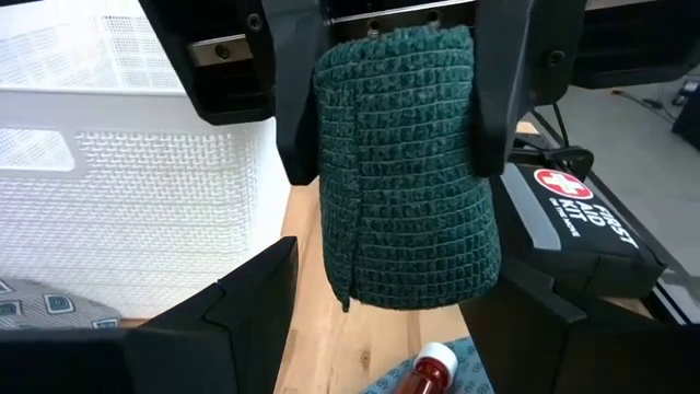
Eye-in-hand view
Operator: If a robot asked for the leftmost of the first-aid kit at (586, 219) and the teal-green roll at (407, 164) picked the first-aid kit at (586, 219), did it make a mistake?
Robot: yes
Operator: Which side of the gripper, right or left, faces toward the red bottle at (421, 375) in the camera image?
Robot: right
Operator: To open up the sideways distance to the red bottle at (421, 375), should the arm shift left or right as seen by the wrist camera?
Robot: left
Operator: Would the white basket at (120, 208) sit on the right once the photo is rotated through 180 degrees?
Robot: yes
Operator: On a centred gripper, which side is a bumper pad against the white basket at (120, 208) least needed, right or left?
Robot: right
